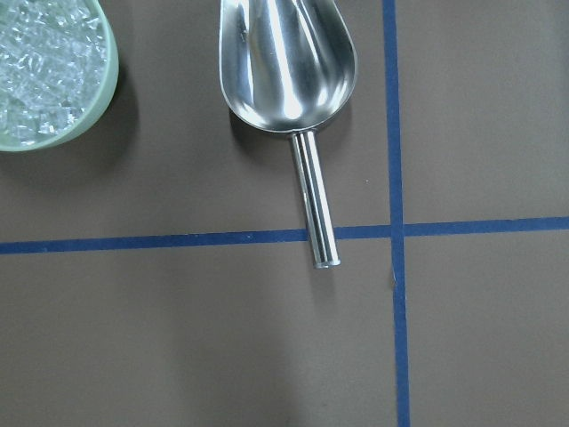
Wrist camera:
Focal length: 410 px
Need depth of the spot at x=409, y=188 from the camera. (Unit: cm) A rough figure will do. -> roughly 32 cm
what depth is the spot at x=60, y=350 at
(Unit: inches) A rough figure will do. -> roughly 13 in
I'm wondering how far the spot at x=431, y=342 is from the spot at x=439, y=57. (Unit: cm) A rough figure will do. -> roughly 23 cm
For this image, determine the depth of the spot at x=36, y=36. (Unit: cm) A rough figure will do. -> roughly 30 cm
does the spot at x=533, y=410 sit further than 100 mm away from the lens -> yes
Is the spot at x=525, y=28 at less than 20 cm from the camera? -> no
